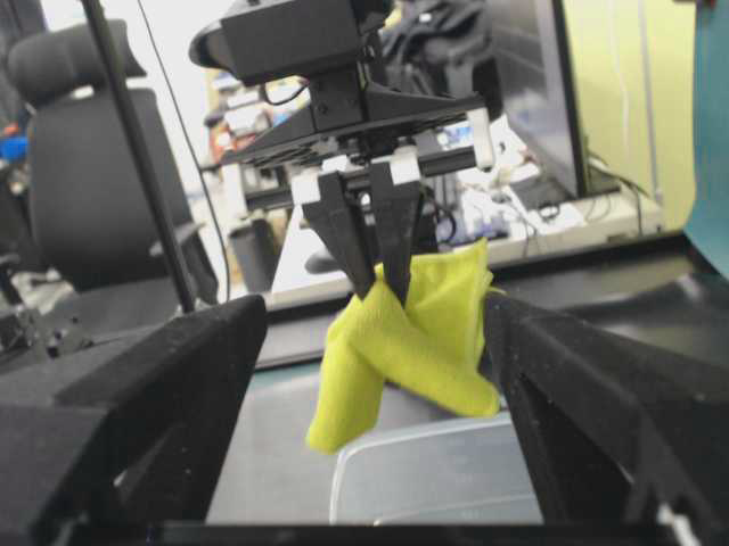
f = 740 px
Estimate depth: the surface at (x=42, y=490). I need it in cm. 8.0cm.
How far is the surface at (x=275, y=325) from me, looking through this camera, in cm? 92.8cm.
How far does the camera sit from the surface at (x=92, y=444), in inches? 3.2in.
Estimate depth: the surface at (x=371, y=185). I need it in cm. 38.5cm.
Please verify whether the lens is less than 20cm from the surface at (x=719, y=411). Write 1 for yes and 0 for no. 1
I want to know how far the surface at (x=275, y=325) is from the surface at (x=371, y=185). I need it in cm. 56.3cm.
